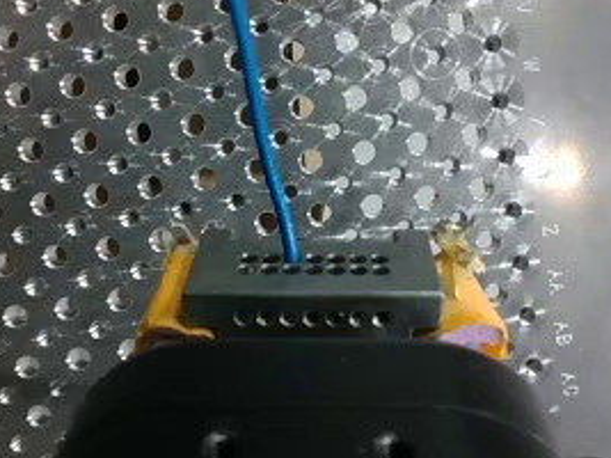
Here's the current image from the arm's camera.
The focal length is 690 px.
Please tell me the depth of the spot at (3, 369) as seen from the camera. The depth is 28.2 cm.
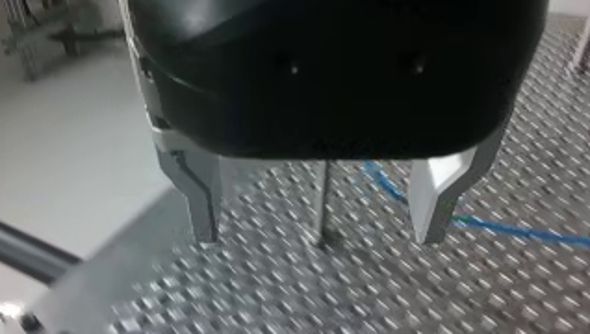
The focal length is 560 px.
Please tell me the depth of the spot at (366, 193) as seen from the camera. The depth is 44.1 cm.
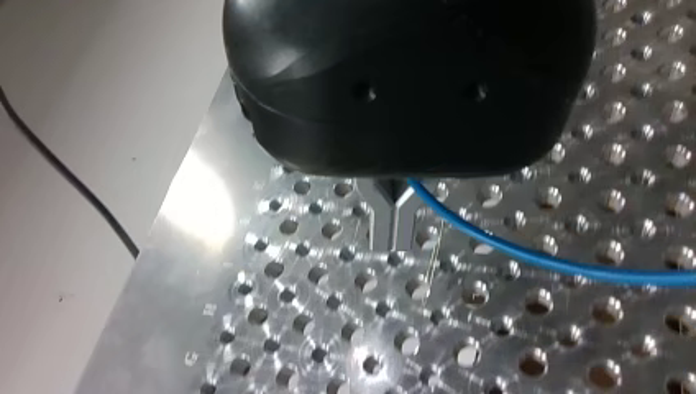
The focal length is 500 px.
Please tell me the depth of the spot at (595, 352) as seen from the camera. The depth is 15.2 cm.
